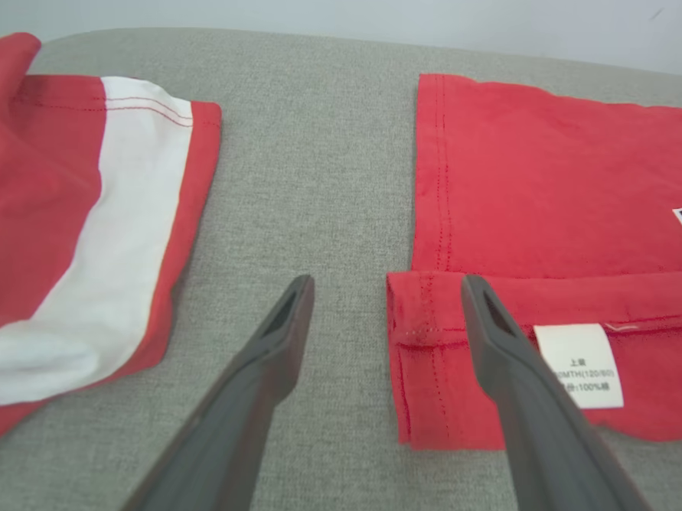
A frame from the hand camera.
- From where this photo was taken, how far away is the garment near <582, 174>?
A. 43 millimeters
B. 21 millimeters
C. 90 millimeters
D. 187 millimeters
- D
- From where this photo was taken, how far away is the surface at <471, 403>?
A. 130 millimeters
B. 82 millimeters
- A
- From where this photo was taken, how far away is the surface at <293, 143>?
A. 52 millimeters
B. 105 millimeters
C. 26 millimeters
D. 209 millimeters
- D
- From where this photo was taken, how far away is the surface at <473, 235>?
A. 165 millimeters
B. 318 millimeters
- A
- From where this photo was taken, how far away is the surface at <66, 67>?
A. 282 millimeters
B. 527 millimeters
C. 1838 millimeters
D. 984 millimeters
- A
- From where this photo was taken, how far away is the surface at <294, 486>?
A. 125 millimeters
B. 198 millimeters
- A
